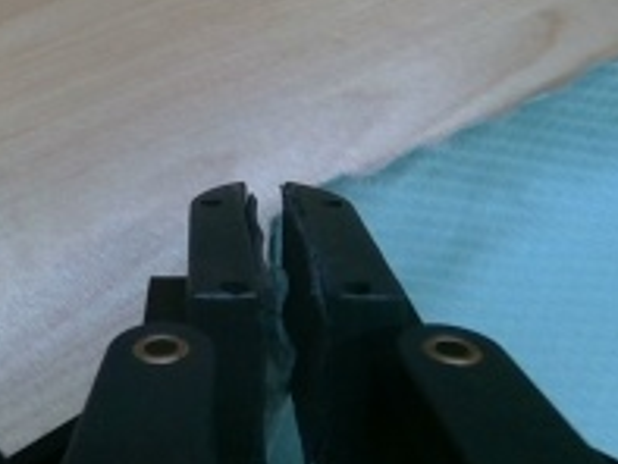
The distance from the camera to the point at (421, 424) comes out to 69 mm.
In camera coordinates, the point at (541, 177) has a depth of 128 mm.
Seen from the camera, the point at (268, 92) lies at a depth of 141 mm.
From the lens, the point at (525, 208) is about 124 mm away.
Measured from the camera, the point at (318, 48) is 147 mm away.
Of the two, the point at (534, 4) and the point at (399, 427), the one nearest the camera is the point at (399, 427).
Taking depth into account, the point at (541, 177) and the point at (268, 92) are 54 mm apart.
